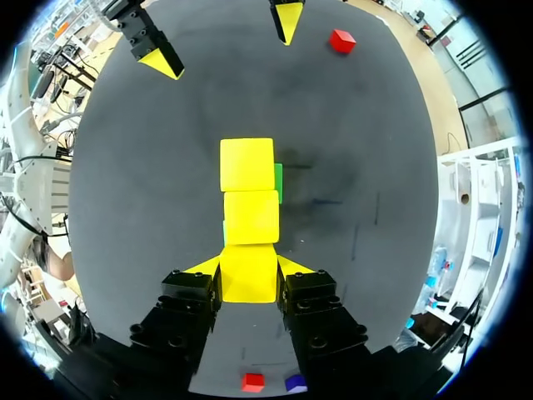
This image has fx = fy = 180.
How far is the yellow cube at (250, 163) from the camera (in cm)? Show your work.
Physical size: about 2.9 cm
Edge pixels: (220, 165), (273, 163)
Apparent size = sqrt((273 - 220)^2 + (165 - 163)^2) = 53 px
Distance = focal length * physical size / apparent size = 180 * 2.9 / 53 = 9.8 cm
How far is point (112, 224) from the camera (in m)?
0.182
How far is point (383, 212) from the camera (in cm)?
18.4
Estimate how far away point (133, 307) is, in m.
0.180
